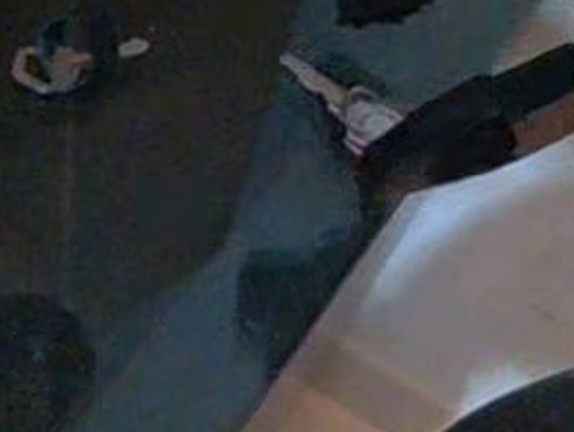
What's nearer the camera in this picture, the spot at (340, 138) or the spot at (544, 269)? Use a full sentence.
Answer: Between the spot at (340, 138) and the spot at (544, 269), the one that comes first in depth is the spot at (340, 138).
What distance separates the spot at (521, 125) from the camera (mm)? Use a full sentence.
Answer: The spot at (521, 125) sits 246mm from the camera.
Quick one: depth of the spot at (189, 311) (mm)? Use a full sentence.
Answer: The spot at (189, 311) lies at roughly 270mm from the camera.
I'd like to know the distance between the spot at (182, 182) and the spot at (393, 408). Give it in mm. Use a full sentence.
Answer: The actual distance between the spot at (182, 182) and the spot at (393, 408) is close to 636mm.
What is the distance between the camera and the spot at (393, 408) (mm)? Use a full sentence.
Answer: Along the camera's viewing axis, the spot at (393, 408) is 880mm out.
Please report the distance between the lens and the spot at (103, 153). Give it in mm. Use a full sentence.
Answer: From where the picture was taken, the spot at (103, 153) is about 292mm away.
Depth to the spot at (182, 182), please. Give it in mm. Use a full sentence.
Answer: The spot at (182, 182) appears at a camera distance of 294mm.
